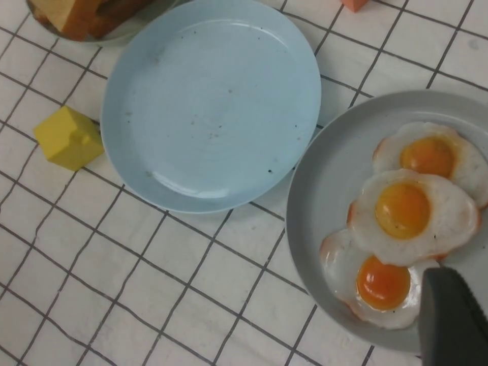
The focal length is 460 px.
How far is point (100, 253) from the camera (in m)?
0.382
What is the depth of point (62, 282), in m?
0.383
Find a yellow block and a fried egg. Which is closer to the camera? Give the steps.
Yellow block: pixel (66, 135), depth ≈ 37.6 cm
Fried egg: pixel (426, 149), depth ≈ 33.6 cm
Comparison: 33.6 < 37.6
Closer: fried egg
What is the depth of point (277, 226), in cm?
35.7
